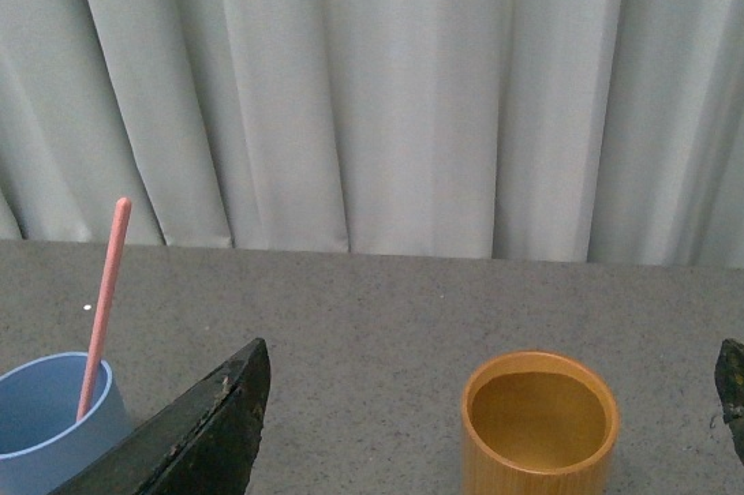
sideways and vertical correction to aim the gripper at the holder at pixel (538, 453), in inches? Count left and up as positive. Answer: [-2.2, -8.7]
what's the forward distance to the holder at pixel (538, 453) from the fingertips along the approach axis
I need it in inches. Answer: 5.9
